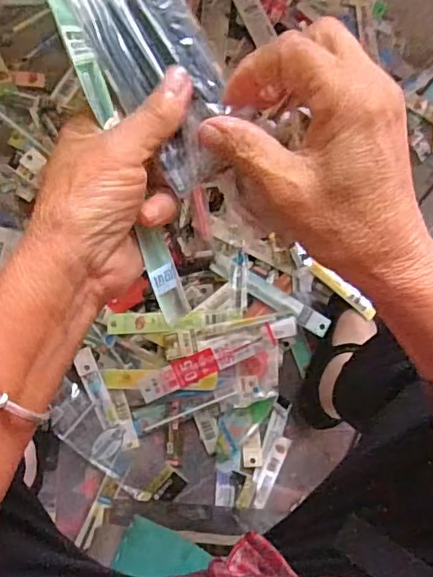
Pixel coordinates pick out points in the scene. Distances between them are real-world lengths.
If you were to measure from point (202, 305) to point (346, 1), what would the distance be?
0.508 metres

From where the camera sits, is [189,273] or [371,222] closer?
[371,222]

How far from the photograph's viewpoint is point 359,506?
0.373 metres

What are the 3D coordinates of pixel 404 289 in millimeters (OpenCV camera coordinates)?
(84, 2, 254)

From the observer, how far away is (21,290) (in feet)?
0.770

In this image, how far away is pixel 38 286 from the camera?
9.31 inches

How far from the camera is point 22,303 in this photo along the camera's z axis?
234mm

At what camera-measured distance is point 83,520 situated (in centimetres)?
67.7

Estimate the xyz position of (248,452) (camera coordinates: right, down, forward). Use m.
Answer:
(0.043, 0.230, 0.732)

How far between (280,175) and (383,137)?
43 millimetres

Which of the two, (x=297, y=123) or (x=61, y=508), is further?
(x=61, y=508)

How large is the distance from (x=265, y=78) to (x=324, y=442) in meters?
0.616

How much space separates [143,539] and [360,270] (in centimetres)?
34.0

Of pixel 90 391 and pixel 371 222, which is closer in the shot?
pixel 371 222

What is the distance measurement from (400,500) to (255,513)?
15.74 inches

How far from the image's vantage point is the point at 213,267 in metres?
0.715

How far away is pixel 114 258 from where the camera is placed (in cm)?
25.7

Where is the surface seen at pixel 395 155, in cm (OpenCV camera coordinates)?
(7.4, -5.4, 24.5)

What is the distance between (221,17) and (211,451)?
0.610 metres

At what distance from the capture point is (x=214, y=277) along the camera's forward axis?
0.729 meters

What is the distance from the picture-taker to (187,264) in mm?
724
